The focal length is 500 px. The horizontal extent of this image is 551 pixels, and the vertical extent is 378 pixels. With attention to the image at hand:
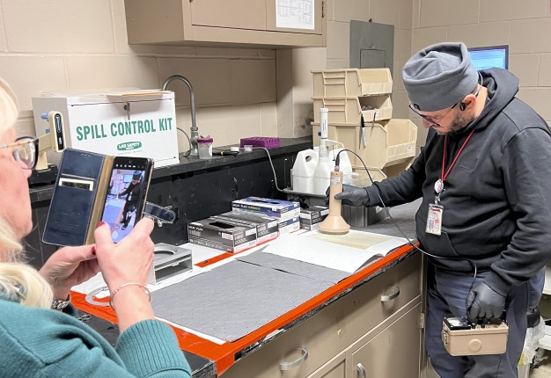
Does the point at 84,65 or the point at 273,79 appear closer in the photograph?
the point at 84,65

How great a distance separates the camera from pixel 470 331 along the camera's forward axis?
1.56 meters

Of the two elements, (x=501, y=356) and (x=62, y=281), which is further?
(x=501, y=356)

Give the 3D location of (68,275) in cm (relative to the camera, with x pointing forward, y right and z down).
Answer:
(109, -46, 19)

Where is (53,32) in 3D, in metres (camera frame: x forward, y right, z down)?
(1.66, -0.74, -0.52)

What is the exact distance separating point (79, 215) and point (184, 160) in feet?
2.64

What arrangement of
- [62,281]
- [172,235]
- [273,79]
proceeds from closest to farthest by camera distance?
[62,281] → [172,235] → [273,79]

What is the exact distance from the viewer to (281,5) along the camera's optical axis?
2.02 meters

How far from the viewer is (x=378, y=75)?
8.02 ft

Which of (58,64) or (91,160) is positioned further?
(58,64)

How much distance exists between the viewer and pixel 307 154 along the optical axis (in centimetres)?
219

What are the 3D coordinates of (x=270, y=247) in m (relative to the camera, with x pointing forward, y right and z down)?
(1.78, -0.02, 0.21)

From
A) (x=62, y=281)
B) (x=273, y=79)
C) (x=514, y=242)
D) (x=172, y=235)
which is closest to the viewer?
(x=62, y=281)

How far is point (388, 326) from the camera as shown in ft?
6.08

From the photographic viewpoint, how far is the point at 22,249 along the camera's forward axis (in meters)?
0.80

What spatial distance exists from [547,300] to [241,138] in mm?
2038

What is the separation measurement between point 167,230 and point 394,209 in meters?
1.08

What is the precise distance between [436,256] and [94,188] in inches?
47.0

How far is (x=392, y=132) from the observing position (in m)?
2.45

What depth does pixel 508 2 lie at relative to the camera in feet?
9.98

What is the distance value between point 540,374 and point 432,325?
1.14 meters

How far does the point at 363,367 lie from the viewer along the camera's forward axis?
67.5 inches

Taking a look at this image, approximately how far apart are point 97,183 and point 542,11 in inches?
113
